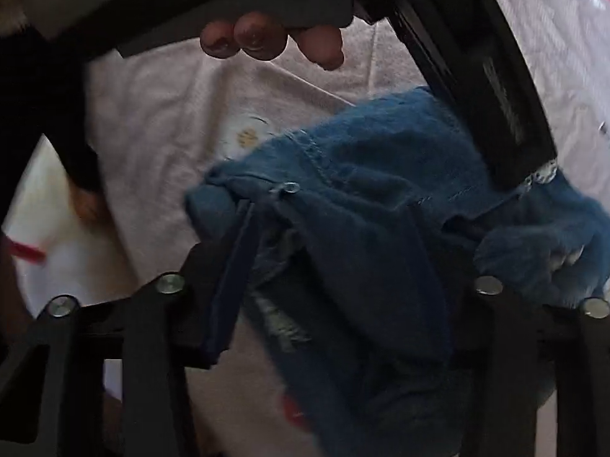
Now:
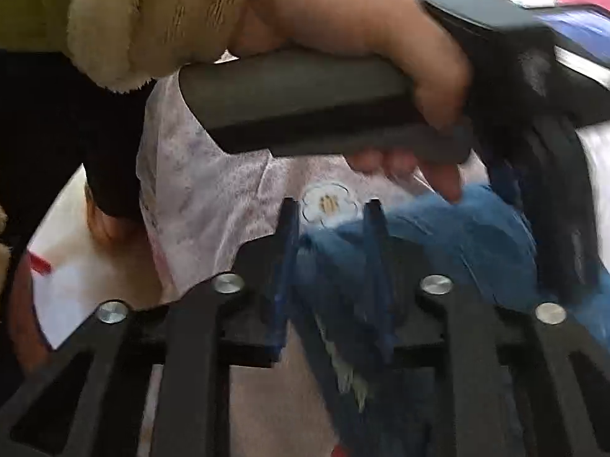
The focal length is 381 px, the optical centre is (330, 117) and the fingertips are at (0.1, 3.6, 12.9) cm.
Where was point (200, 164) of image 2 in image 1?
[129, 121]
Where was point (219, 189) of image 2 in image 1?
[145, 141]
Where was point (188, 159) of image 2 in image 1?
[119, 119]
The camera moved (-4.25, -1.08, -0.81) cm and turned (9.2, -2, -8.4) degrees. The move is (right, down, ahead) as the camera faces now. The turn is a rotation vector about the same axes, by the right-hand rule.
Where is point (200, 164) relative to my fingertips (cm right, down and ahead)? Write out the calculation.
Same point in image 1: (129, 121)
Lens distortion: too large to triangulate
Depth: about 24.1 cm
Right of the camera: about -8.6 cm
Down from the camera: about 3.1 cm
From the fingertips = (right, down, depth) - fingertips = (-8.6, 3.1, 24.1) - (0.1, 3.6, 12.9) = (-8.7, -0.5, 11.2) cm
Would the fingertips close on that exact spot? no
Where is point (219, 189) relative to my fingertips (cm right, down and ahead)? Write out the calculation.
Same point in image 1: (145, 141)
Lens distortion: too large to triangulate
Depth: about 22.5 cm
Right of the camera: about -6.8 cm
Down from the camera: about 4.4 cm
From the fingertips = (right, down, depth) - fingertips = (-6.8, 4.4, 22.5) - (0.1, 3.6, 12.9) = (-6.9, 0.8, 9.6) cm
Would the fingertips close on that exact spot? no
